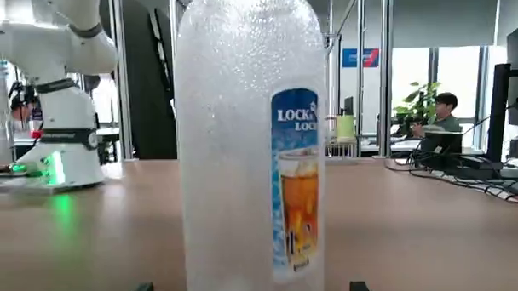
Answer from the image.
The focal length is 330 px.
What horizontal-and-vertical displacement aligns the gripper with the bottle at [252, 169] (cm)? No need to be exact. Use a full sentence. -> To line the gripper up with the bottle at [252, 169], it should move 0 centimeters left and 5 centimeters up.
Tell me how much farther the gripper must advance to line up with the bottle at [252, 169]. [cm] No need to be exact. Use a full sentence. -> Along the gripper's pointing direction, the bottle at [252, 169] lies ahead of the fingertips by 2 centimeters.
